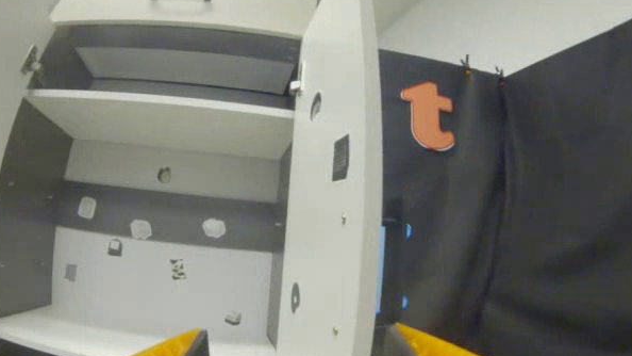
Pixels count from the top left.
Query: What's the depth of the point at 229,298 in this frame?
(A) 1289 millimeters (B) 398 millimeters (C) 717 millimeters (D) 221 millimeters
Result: (C)
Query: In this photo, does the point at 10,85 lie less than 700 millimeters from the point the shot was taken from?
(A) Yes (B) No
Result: (A)
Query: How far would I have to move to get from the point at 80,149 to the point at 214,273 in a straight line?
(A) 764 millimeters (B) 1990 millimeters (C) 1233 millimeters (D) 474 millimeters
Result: (D)
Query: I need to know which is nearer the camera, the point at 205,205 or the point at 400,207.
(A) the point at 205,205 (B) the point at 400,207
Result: (A)
